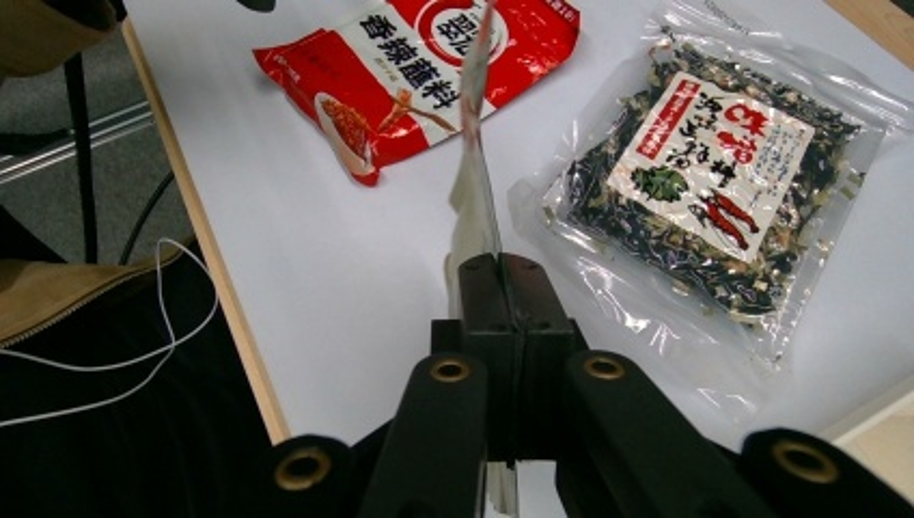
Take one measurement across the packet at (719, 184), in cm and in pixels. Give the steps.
Physical size ≈ 17.9 cm
Endpoints: (597, 91), (824, 264)
Size in the image = √((824 - 597)² + (264 - 91)²) = 285 px
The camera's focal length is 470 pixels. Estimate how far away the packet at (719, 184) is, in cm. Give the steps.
Distance from the camera = focal length × physical size / size in the image = 470 × 17.9 / 285 = 29.5 cm
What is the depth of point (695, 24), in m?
0.354
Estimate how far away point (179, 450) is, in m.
0.322
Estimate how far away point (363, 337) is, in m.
0.286
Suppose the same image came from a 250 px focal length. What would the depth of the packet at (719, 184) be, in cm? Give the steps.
Distance from the camera = focal length × physical size / size in the image = 250 × 17.9 / 285 = 15.7 cm
